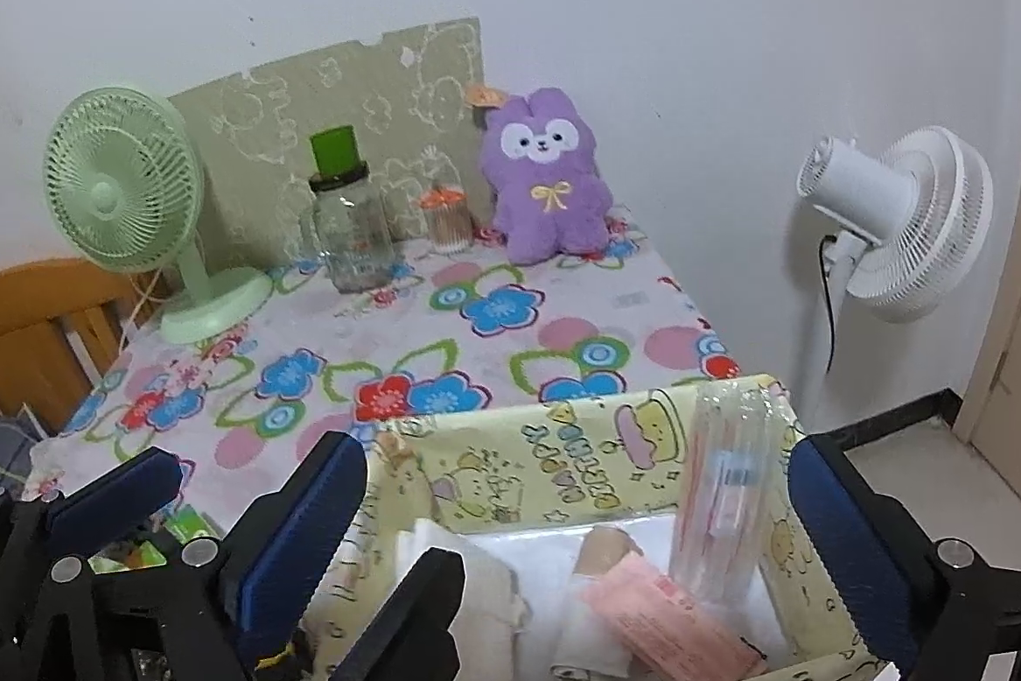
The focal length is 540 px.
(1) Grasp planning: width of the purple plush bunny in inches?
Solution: My estimate is 4.7 in.
